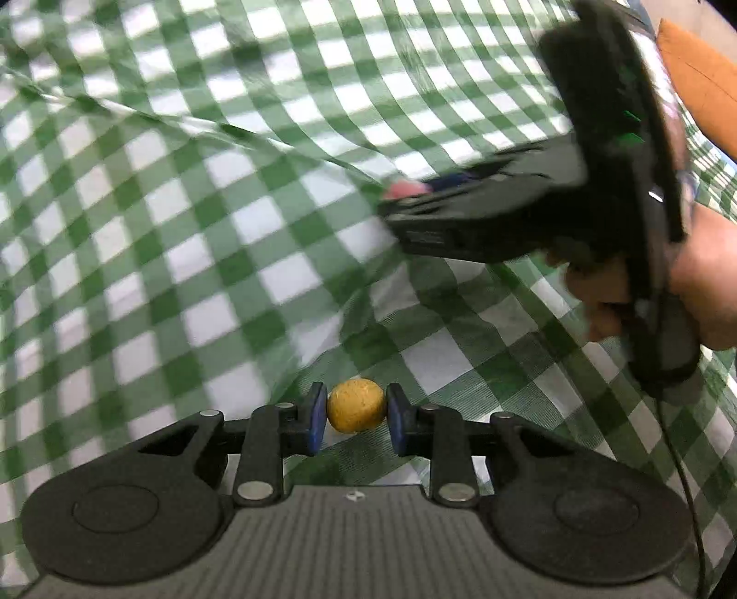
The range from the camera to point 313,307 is twenty-one centimetres.
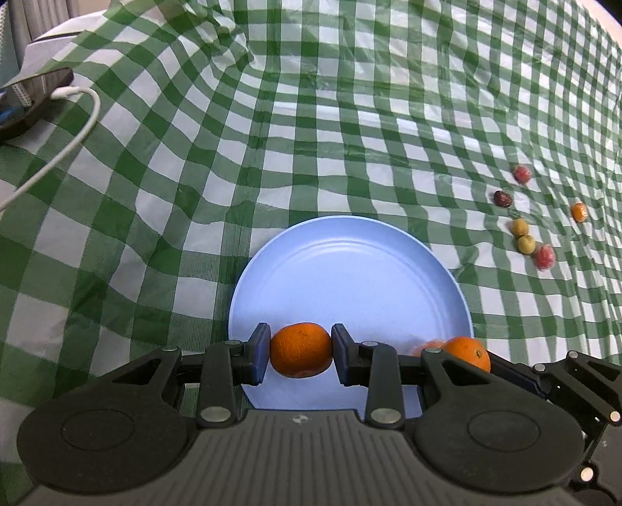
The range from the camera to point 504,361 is fourteen centimetres.
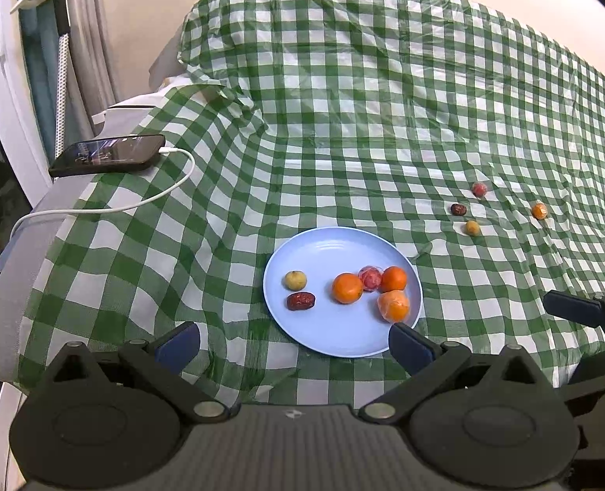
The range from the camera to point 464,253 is forty-two centimetres.
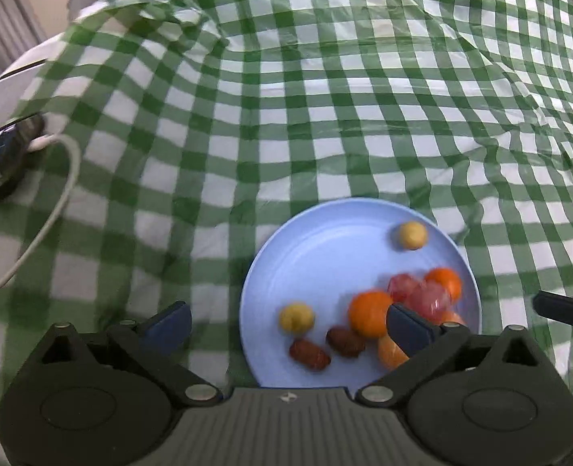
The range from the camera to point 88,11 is twenty-five centimetres.
